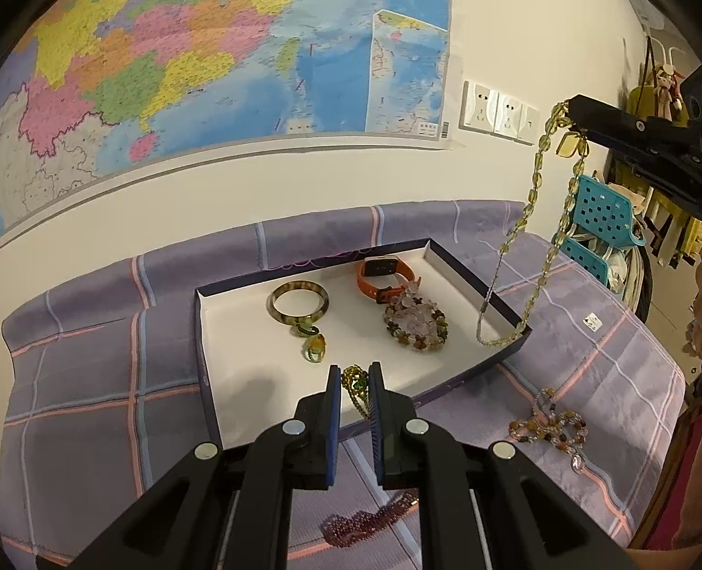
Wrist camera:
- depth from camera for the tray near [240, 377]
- Approx. 22.1 centimetres.
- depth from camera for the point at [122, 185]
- Approx. 23.9 centimetres.
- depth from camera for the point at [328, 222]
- Approx. 38.4 centimetres.
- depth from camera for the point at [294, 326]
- Approx. 27.1 centimetres.
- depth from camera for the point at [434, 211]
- Approx. 45.4 centimetres.
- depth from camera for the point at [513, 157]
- Approx. 49.1 centimetres.
